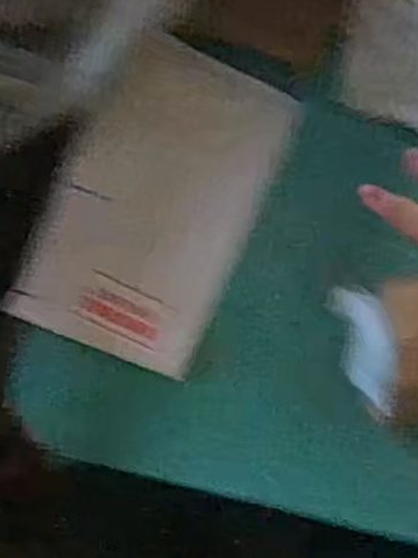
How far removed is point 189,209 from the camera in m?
0.584

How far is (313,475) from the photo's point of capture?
615mm

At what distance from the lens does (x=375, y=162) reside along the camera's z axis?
23.19 inches

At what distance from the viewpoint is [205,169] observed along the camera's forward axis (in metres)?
0.582

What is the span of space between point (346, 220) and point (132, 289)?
17.1 centimetres

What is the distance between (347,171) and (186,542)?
0.432 metres

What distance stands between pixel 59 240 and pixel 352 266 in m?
0.219

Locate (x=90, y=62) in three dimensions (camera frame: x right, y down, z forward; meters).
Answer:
(-0.075, -0.137, 0.508)

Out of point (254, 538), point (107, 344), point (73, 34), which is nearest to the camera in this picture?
point (73, 34)

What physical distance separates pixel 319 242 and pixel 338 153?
6.9 cm

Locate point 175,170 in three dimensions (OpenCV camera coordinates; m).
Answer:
(-0.024, -0.078, 0.576)

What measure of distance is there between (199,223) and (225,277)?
0.046 metres

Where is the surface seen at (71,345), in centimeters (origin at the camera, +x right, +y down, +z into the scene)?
(-9.8, 4.8, 55.9)

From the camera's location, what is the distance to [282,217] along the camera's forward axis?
0.599 meters

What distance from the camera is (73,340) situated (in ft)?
1.833

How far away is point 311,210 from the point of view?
598 mm

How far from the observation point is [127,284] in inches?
22.54

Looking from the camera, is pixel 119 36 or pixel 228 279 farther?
pixel 228 279

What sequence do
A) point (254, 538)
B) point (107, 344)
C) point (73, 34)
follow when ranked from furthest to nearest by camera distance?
point (254, 538)
point (107, 344)
point (73, 34)

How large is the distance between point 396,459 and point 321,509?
72mm

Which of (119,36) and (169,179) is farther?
(169,179)

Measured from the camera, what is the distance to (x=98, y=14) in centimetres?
49.4
